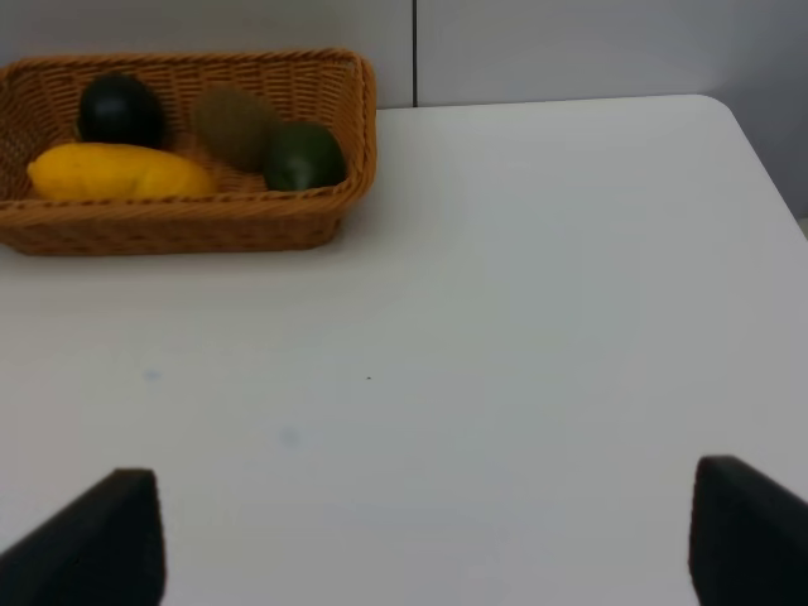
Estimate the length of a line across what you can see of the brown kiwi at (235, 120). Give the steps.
True span ~ 5.2 cm
Endpoints: (219, 158), (247, 93)
Span in the image = sqrt((247 - 219)**2 + (158 - 93)**2) = 71 px
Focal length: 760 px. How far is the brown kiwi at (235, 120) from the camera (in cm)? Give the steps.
Distance from the camera = focal length * true span / span in the image = 760 * 5.2 / 71 = 55.7 cm
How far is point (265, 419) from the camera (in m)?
0.42
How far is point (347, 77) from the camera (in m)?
0.58
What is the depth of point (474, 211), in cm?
54.1
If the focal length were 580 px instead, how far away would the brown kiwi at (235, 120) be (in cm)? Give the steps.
Distance from the camera = focal length * true span / span in the image = 580 * 5.2 / 71 = 42.5 cm
